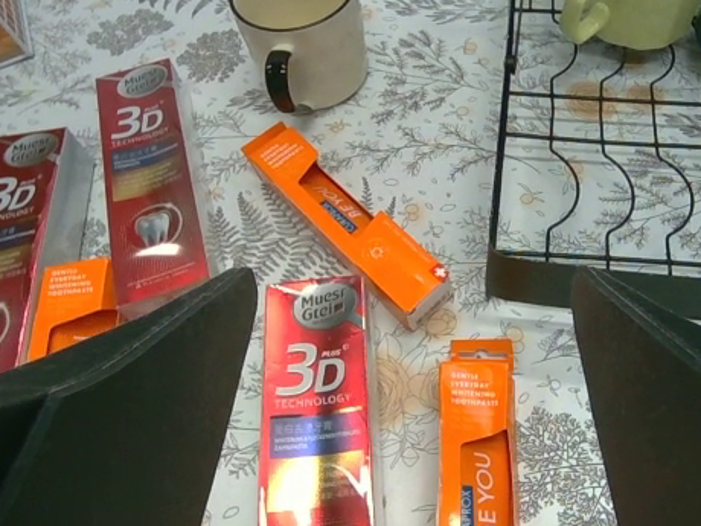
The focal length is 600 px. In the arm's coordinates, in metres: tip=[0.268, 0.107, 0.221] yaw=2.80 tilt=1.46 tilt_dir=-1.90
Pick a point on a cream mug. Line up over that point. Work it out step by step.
Cream mug: pixel (296, 6)
Going straight down, the gripper lands at: (438, 442)
Gap right in the picture: about -0.099 m
Gap up in the picture: about 0.299 m
Picture right, in the arm's axes = (cos(yaw), sin(yaw)) = (cos(2.80), sin(2.80)) = (-0.942, 0.335)
Picture up, in the arm's axes = (-sin(yaw), cos(yaw)) = (-0.335, -0.942)
Move = gap right * picture right + gap up * picture up = -0.099 * (-0.942, 0.335) + 0.299 * (-0.335, -0.942) = (-0.007, -0.315) m
New position = tip + move = (0.268, 0.107) + (-0.007, -0.315) = (0.261, -0.208) m
Length of the move = sqrt((-0.007)^2 + (-0.315)^2) = 0.315 m
Lined up to begin with (within 0.02 m)? 0.315 >= 0.02, so no
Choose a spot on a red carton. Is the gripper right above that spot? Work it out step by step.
Red carton: pixel (319, 496)
Going straight down, the gripper lands at: (438, 442)
Gap right in the picture: about -0.056 m
Gap up in the picture: about -0.026 m
Picture right, in the arm's axes = (cos(yaw), sin(yaw)) = (cos(2.80), sin(2.80)) = (-0.942, 0.335)
Picture up, in the arm's axes = (-sin(yaw), cos(yaw)) = (-0.335, -0.942)
Move = gap right * picture right + gap up * picture up = -0.056 * (-0.942, 0.335) + (-0.026) * (-0.335, -0.942) = (0.061, 0.006) m
New position = tip + move = (0.268, 0.107) + (0.061, 0.006) = (0.329, 0.113) m
Length of the move = sqrt(0.061^2 + 0.006^2) = 0.061 m
Lined up (within 0.02 m)? 0.061 >= 0.02, so no
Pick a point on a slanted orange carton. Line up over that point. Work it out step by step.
Slanted orange carton: pixel (75, 305)
Going straight down, the gripper lands at: (438, 442)
Gap right in the picture: about -0.209 m
Gap up in the picture: about 0.074 m
Picture right, in the arm's axes = (cos(yaw), sin(yaw)) = (cos(2.80), sin(2.80)) = (-0.942, 0.335)
Picture up, in the arm's axes = (-sin(yaw), cos(yaw)) = (-0.335, -0.942)
Move = gap right * picture right + gap up * picture up = -0.209 * (-0.942, 0.335) + 0.074 * (-0.335, -0.942) = (0.172, -0.140) m
New position = tip + move = (0.268, 0.107) + (0.172, -0.140) = (0.440, -0.033) m
Length of the move = sqrt(0.172^2 + (-0.140)^2) = 0.222 m
Lined up to begin with (within 0.02 m)? 0.222 >= 0.02, so no
